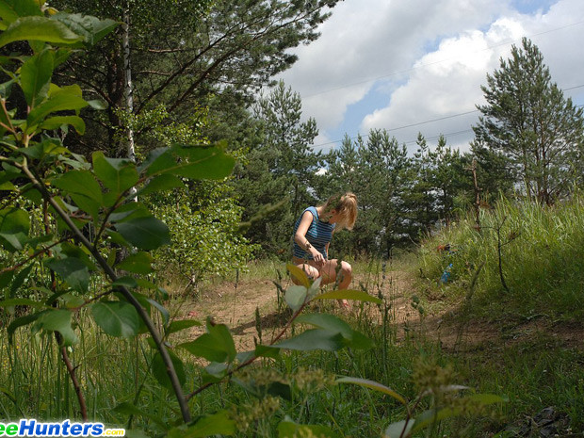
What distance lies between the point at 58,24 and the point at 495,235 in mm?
5119

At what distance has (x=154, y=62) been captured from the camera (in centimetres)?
1002

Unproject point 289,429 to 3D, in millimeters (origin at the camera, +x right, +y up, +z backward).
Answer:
(-2, -235, -502)

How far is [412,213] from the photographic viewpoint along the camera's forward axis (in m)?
31.6

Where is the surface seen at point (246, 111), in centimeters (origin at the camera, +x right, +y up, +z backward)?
(-156, 367, -1548)

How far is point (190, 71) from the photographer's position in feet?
32.9

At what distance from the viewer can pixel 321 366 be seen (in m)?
1.83

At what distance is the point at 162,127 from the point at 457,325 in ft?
20.5

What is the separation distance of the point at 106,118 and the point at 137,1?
2.11 metres

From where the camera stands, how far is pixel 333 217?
4.19 metres

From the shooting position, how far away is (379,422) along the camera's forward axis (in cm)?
150

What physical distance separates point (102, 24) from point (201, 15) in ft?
27.4

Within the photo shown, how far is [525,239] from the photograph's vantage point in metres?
4.44

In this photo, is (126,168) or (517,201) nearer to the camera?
(126,168)

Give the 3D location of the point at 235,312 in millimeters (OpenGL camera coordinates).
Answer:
(-669, -1117, -5422)

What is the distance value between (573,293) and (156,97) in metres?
9.31

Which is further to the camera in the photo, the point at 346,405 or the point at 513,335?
the point at 513,335

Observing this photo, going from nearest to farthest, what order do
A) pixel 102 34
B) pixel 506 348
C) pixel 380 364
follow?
pixel 102 34 → pixel 380 364 → pixel 506 348

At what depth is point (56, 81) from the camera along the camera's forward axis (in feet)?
30.3

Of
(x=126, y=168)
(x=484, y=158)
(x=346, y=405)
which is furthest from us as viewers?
(x=484, y=158)

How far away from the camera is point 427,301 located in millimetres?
4525

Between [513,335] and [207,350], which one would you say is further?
[513,335]

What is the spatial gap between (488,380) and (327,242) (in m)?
2.39
